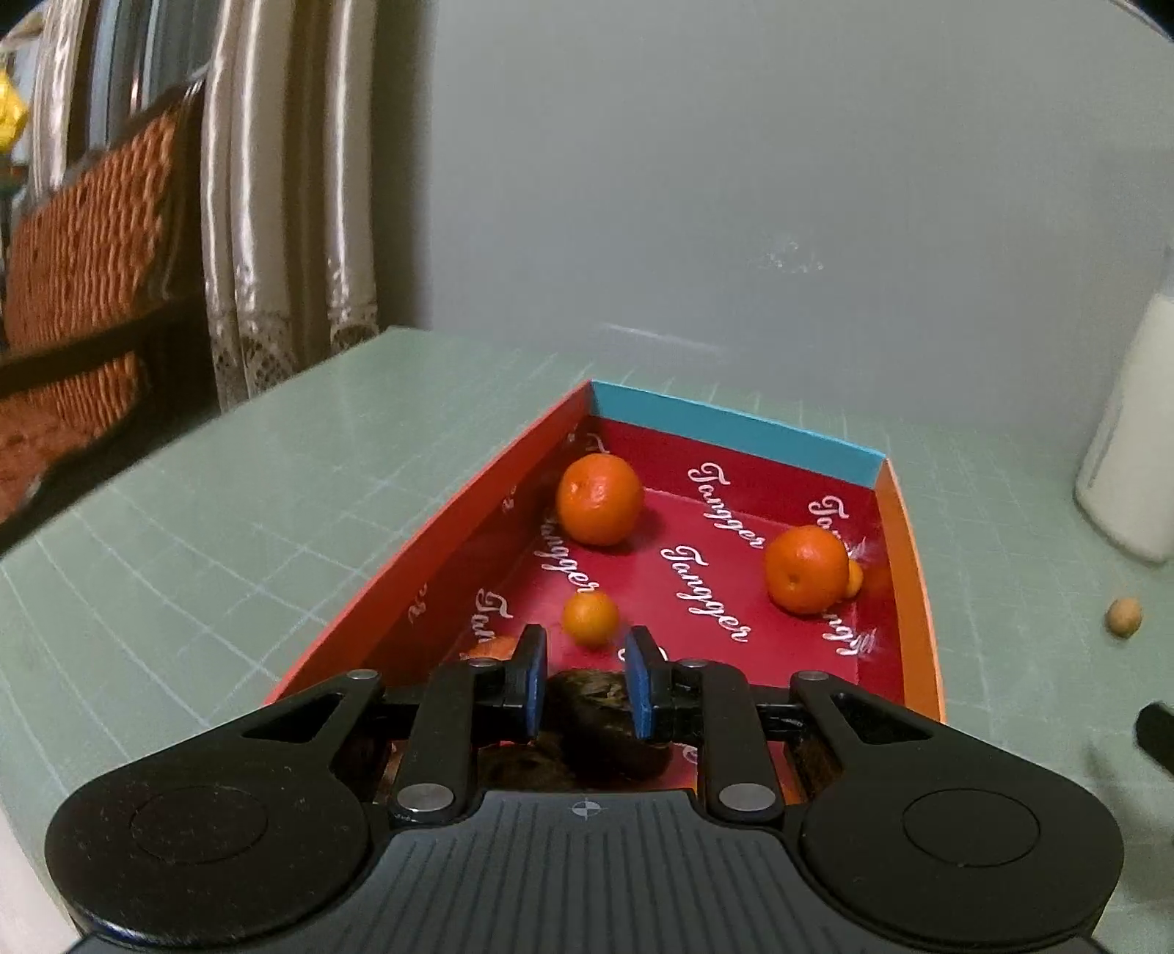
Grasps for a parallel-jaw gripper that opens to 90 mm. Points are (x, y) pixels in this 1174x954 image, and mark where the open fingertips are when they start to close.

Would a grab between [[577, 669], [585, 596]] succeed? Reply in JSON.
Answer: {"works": true}

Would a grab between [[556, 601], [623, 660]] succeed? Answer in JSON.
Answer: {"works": true}

